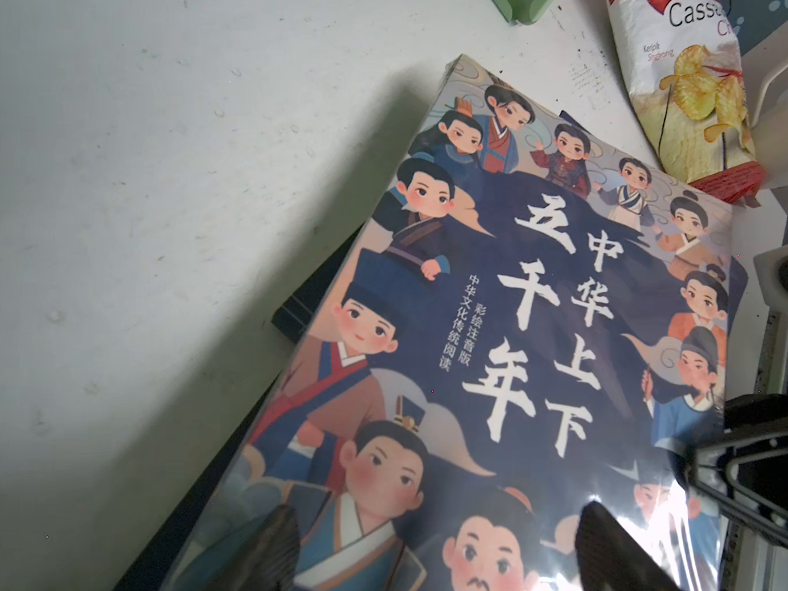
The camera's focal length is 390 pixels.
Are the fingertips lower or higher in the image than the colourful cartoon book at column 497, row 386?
lower

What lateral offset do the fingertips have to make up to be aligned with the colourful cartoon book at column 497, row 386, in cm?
right by 2.3

